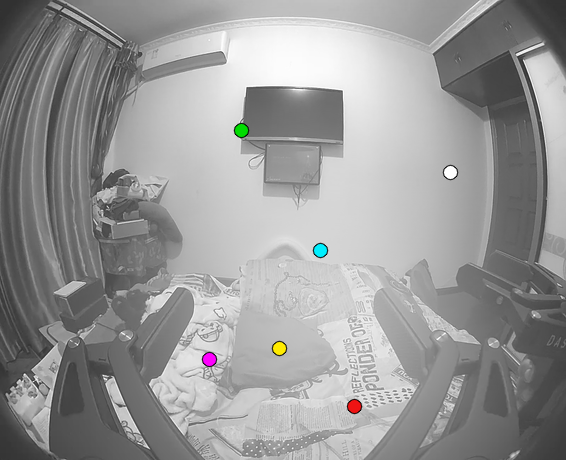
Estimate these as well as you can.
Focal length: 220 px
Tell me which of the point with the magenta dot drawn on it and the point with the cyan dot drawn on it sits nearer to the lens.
From the camera's viewpoint, the closer of the point with the magenta dot drawn on it and the point with the cyan dot drawn on it is the point with the magenta dot drawn on it.

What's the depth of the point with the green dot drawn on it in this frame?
From the viewpoint of this photo, the point with the green dot drawn on it is 1.39 m away.

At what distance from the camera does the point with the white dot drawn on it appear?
Along the camera's viewing axis, the point with the white dot drawn on it is 1.40 m out.

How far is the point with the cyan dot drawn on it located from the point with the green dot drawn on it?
The vector from the point with the cyan dot drawn on it to the point with the green dot drawn on it has a length of 1.03 m.

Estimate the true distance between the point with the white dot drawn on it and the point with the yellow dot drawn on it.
Between the point with the white dot drawn on it and the point with the yellow dot drawn on it, the distance is 1.87 m.

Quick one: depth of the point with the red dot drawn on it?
The point with the red dot drawn on it lies at roughly 0.27 m from the camera.

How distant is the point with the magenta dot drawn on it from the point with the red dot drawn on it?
Straight-line distance, the point with the red dot drawn on it to the point with the magenta dot drawn on it: 0.32 m.

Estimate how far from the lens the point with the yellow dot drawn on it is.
From where the picture was taken, the point with the yellow dot drawn on it is about 0.47 m away.

